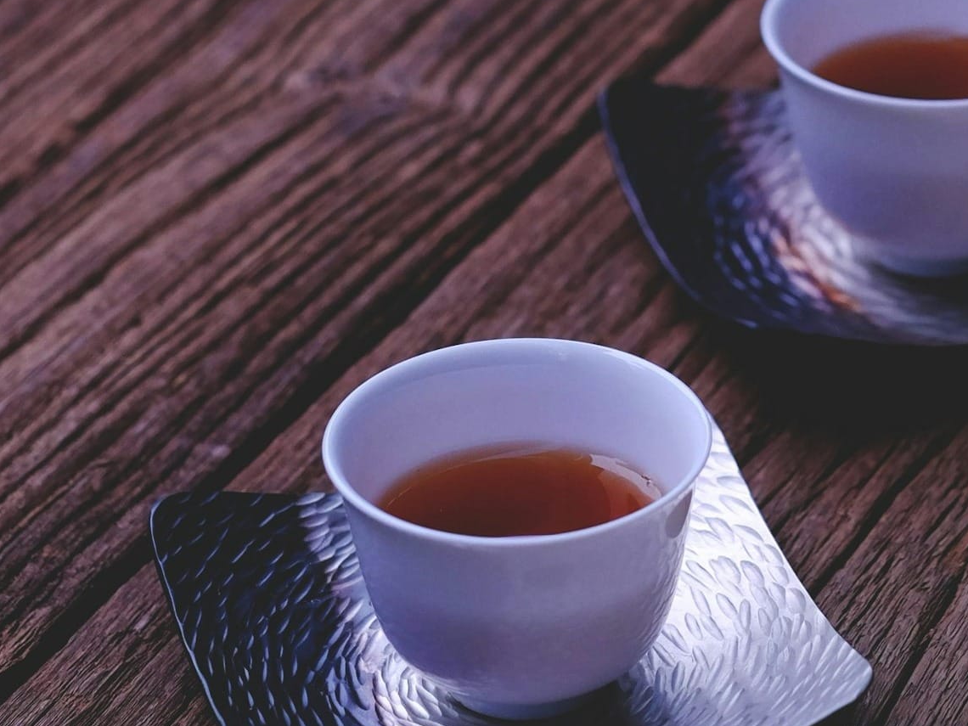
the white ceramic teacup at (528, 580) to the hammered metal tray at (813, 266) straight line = 139mm
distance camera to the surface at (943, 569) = 572mm
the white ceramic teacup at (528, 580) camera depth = 510mm
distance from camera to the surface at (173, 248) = 643mm
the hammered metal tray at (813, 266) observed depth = 637mm
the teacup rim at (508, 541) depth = 508mm
